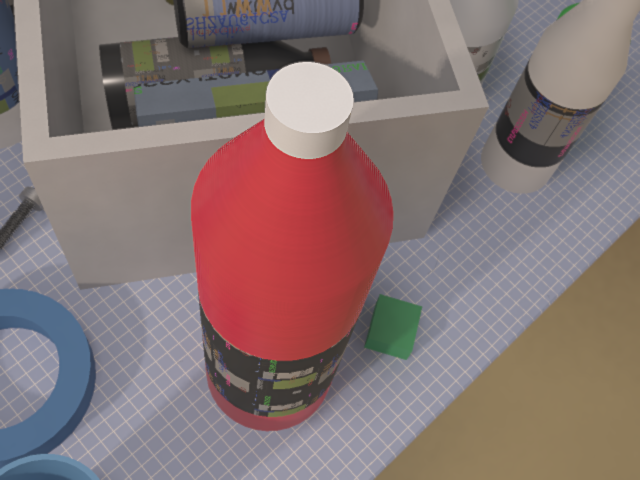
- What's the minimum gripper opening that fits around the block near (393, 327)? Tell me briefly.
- About 32 mm, judging by the image.
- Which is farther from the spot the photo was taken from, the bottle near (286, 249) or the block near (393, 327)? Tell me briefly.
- Looks like the block.
